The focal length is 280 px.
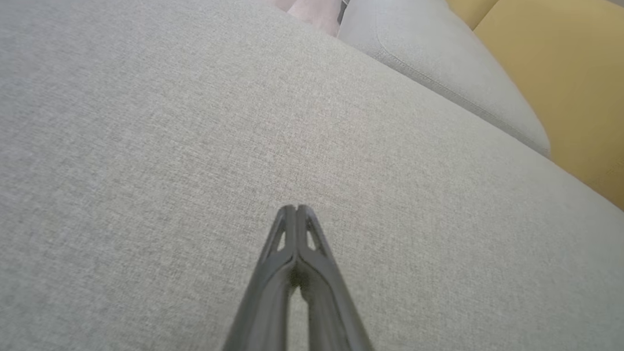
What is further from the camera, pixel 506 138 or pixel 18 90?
pixel 506 138

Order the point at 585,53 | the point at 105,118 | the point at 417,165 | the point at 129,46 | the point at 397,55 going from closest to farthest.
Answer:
the point at 105,118, the point at 129,46, the point at 417,165, the point at 397,55, the point at 585,53

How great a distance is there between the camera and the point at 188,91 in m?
0.197

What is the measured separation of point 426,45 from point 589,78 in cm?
49.6

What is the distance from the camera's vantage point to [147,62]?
0.199m

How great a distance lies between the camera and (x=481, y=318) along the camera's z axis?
7.35 inches

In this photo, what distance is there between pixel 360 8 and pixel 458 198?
914mm

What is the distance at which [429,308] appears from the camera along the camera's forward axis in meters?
0.174

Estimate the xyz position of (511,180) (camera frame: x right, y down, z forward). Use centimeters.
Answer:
(22.1, 0.6, 32.2)

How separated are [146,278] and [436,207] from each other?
20.7 centimetres

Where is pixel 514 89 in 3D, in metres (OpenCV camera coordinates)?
(0.595, -0.253, 0.862)

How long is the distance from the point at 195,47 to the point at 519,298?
0.324 meters

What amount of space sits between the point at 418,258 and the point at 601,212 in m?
0.415

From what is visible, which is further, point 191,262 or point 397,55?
point 397,55

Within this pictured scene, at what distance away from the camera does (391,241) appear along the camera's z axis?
19.1 cm

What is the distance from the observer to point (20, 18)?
0.182m

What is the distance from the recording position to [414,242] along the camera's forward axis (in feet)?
0.652

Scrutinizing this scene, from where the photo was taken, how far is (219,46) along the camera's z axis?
0.249 metres

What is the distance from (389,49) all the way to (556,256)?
51.9cm

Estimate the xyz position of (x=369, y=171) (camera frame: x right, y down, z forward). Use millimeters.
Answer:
(44, -3, 223)

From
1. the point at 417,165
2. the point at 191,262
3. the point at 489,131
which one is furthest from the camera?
the point at 489,131

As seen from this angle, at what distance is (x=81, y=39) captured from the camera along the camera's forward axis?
0.623 ft

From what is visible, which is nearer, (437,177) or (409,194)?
(409,194)
